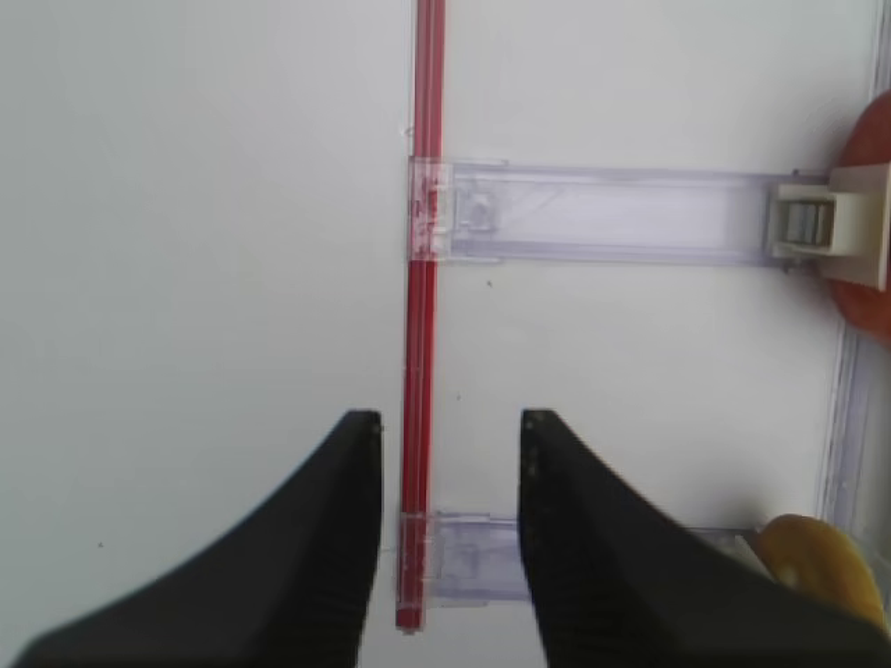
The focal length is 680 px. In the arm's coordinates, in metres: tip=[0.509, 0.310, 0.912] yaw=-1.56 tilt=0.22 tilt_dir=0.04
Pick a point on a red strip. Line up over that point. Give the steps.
Red strip: pixel (421, 279)
Spot straight below the gripper: (448, 317)
Gap right in the picture ≈ -0.011 m
Gap up in the picture ≈ 0.015 m
Picture right, in the arm's axes = (cos(yaw), sin(yaw)) = (cos(-1.56), sin(-1.56)) = (0.011, -1.000)
Picture up, in the arm's axes = (-sin(yaw), cos(yaw)) = (1.000, 0.011)
Move = gap right × picture right + gap up × picture up = -0.011 × (0.011, -1.000) + 0.015 × (1.000, 0.011) = (0.015, 0.011) m
New position = tip + move = (0.509, 0.310) + (0.015, 0.011) = (0.524, 0.321) m
Distance to move = √(0.015² + 0.011²) = 0.019 m
Lined up to begin with (within 0.02 m)? 0.019 < 0.02, so yes
